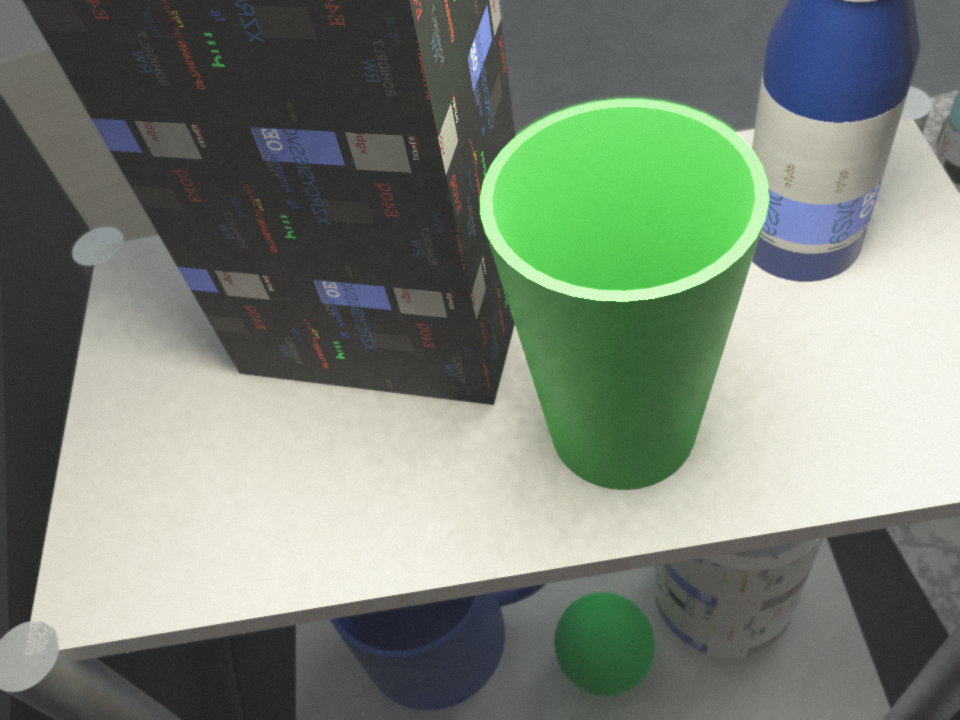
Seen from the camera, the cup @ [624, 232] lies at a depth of 0.27 metres.
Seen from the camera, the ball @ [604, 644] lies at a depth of 0.50 metres.
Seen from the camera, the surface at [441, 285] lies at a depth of 0.27 metres.
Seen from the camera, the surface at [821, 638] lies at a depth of 0.54 metres.
